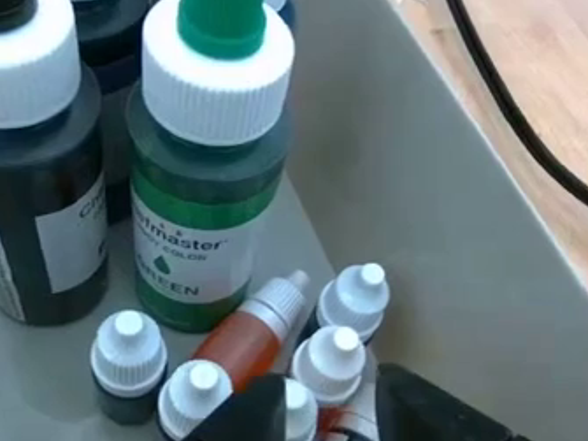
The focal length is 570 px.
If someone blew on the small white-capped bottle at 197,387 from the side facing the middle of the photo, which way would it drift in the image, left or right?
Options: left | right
left
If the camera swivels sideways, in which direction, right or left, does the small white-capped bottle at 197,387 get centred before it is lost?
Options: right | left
left
